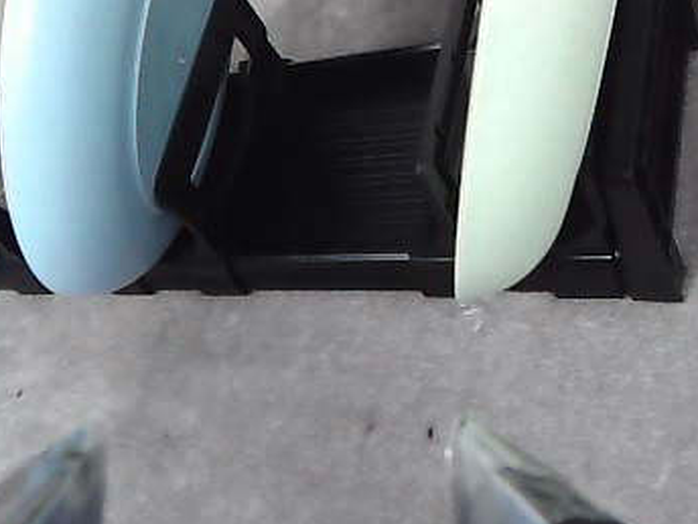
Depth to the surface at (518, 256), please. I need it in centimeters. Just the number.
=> 24
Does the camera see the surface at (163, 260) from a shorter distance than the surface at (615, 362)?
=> no
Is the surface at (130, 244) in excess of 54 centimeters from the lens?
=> no
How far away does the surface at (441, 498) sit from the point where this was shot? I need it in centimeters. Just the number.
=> 32
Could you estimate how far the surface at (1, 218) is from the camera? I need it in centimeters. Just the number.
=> 43
